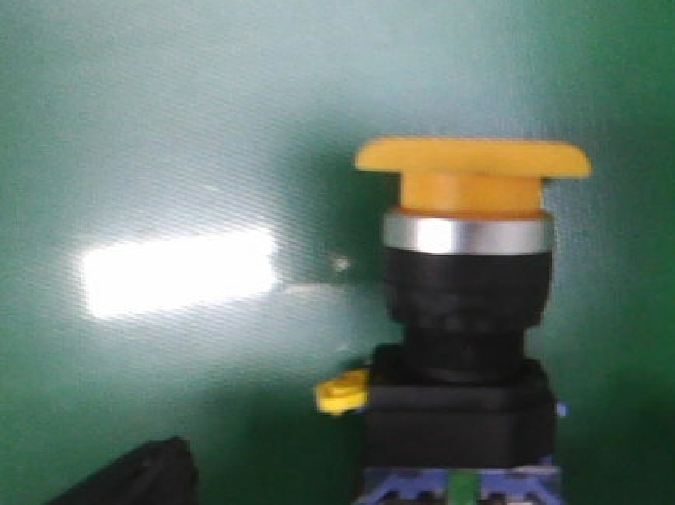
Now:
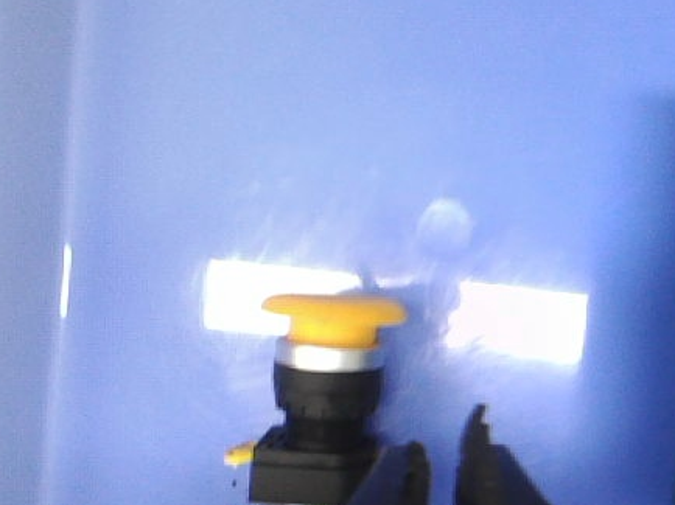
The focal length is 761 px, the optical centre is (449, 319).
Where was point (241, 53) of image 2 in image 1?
out of view
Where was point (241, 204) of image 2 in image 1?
out of view
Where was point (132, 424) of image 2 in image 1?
out of view
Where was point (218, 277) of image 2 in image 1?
out of view
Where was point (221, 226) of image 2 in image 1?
out of view
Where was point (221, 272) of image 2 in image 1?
out of view
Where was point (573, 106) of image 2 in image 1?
out of view
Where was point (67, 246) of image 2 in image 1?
out of view
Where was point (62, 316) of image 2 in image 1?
out of view
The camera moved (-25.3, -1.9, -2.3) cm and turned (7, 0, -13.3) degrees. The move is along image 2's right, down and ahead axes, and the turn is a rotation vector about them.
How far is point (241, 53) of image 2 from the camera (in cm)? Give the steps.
In image 1: out of view, so can't triangulate
Depth ~ 22.3 cm
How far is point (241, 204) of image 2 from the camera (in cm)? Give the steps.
In image 1: out of view, so can't triangulate
Depth ~ 22.4 cm
